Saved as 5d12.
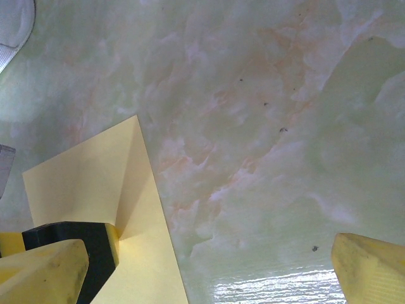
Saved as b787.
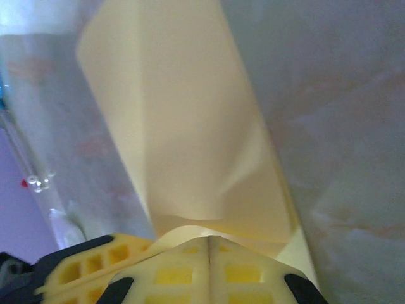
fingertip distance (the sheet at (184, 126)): 0.05 metres
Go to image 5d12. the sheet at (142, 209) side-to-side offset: Left by 0.05 metres
